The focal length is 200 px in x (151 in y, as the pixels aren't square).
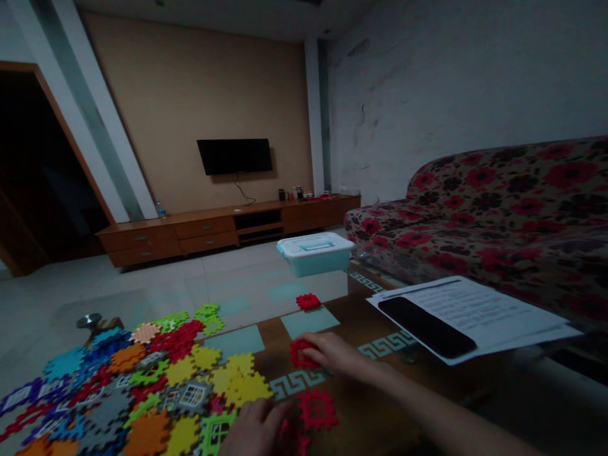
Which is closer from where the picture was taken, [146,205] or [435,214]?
[435,214]

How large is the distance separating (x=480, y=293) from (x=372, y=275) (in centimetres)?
29.7

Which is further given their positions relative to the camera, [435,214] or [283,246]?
[435,214]

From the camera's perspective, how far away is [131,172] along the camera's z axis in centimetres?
157.7

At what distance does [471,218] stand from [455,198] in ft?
0.656

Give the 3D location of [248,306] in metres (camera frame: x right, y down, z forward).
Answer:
(-0.182, 0.335, 0.637)

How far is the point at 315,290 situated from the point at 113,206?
80.73 inches

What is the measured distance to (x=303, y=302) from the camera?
54.0 cm

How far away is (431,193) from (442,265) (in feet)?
2.733

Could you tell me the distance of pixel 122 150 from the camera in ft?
4.810

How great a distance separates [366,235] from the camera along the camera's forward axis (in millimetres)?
1339

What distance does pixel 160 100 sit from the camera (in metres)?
1.537

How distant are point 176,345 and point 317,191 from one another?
2.562 metres

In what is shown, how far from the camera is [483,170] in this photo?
4.445ft

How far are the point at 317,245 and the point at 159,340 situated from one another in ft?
1.781

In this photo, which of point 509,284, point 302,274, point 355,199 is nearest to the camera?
point 302,274

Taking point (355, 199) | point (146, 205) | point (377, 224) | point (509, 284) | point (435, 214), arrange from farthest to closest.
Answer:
point (355, 199) → point (146, 205) → point (435, 214) → point (377, 224) → point (509, 284)

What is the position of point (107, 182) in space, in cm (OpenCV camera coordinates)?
(-171.8, -53.6, 153.3)

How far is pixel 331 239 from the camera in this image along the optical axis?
779 millimetres

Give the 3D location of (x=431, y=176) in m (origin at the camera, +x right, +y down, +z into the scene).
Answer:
(0.921, -0.506, 1.598)

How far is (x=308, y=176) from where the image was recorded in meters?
2.644

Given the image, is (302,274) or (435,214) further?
(435,214)

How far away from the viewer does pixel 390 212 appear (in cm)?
141.0
